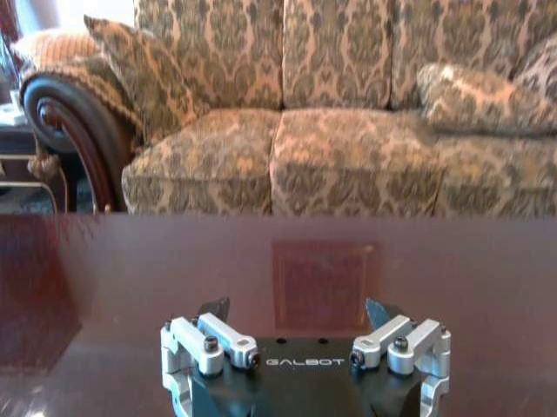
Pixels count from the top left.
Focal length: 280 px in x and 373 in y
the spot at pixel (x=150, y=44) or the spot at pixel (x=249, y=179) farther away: The spot at pixel (x=150, y=44).
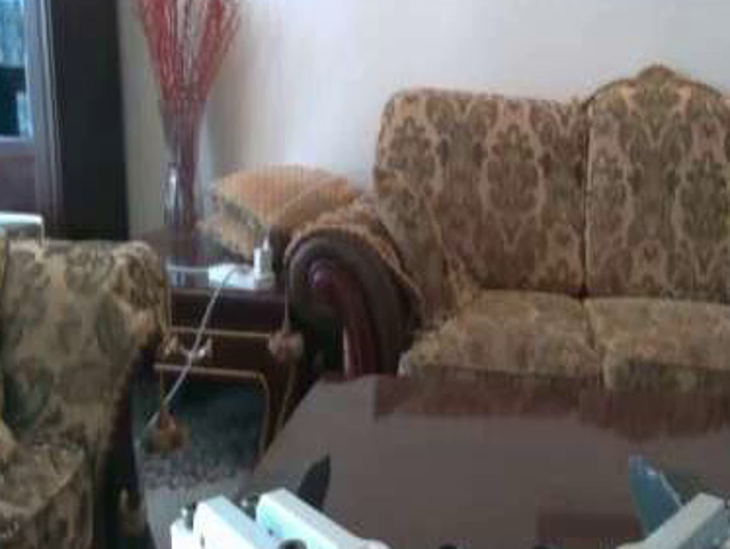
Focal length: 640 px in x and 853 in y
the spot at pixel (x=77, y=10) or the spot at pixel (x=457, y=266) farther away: The spot at pixel (x=77, y=10).
